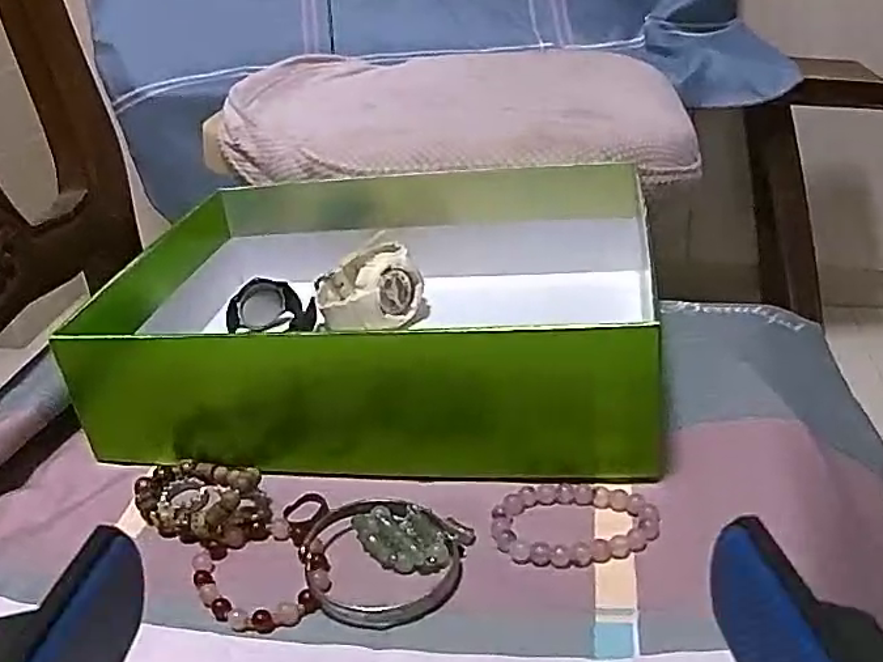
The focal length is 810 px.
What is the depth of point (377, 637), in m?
0.265
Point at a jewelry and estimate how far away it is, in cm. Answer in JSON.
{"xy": [564, 555], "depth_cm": 28.7}
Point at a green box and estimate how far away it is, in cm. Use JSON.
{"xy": [535, 360], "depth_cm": 30.1}
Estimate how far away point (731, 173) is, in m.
1.193
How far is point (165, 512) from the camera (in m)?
0.332
